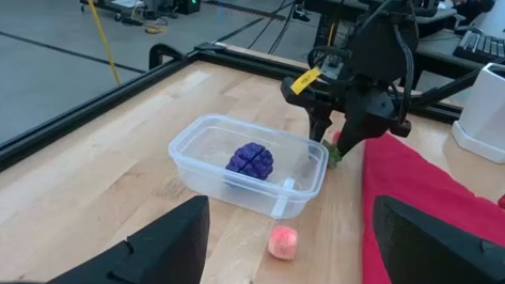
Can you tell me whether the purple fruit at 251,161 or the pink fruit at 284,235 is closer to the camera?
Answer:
the pink fruit
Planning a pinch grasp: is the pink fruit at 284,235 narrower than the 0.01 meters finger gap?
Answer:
no
